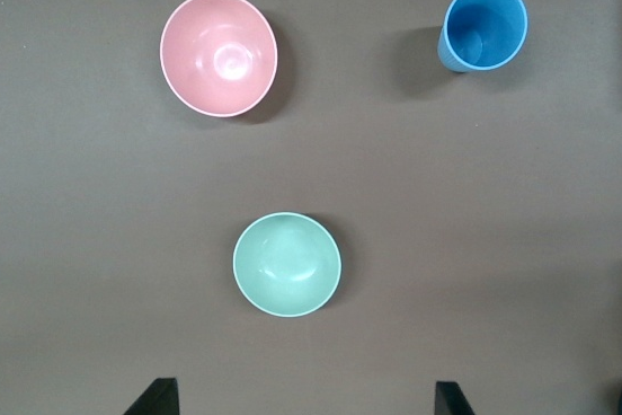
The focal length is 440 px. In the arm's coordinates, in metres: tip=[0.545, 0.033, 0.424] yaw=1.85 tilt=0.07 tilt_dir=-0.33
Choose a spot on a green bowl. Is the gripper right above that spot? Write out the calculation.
Green bowl: pixel (287, 263)
Where the gripper would land: (341, 220)
Gap right in the image ≈ -0.074 m
Gap up in the image ≈ -0.059 m
Image right, in the arm's axes = (cos(yaw), sin(yaw)) = (cos(1.85), sin(1.85)) = (-0.276, 0.961)
Image up, in the arm's axes = (-sin(yaw), cos(yaw)) = (-0.961, -0.276)
Move = gap right × image right + gap up × image up = -0.074 × (-0.276, 0.961) + (-0.059) × (-0.961, -0.276) = (0.077, -0.055) m
Target = tip + move = (0.545, 0.033) + (0.077, -0.055) = (0.622, -0.022) m
Length of the move = √(0.077² + (-0.055)²) = 0.095 m
Lined up (within 0.02 m)? 0.095 ≥ 0.02, so no
